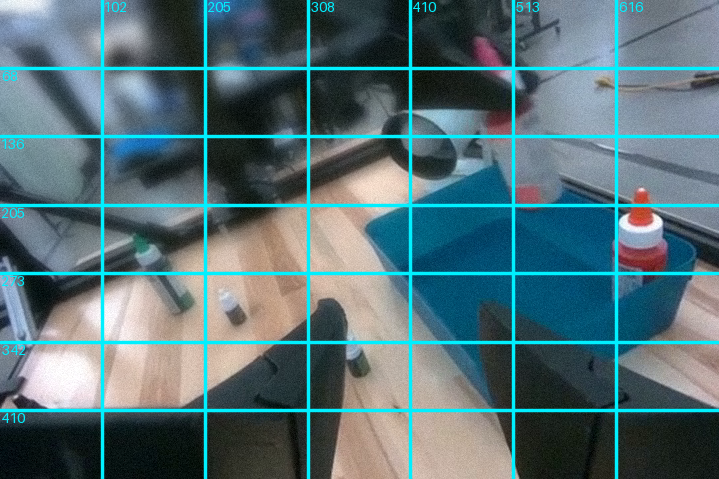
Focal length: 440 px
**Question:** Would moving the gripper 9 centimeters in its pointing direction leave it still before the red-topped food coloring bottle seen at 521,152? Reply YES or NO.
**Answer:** YES

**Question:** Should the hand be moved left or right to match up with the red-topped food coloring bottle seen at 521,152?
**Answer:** right

